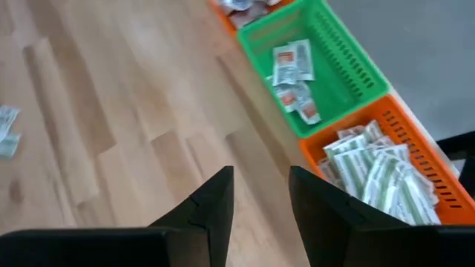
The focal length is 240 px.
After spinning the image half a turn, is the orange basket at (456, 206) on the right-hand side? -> no
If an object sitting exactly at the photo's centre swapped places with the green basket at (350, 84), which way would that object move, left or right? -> right
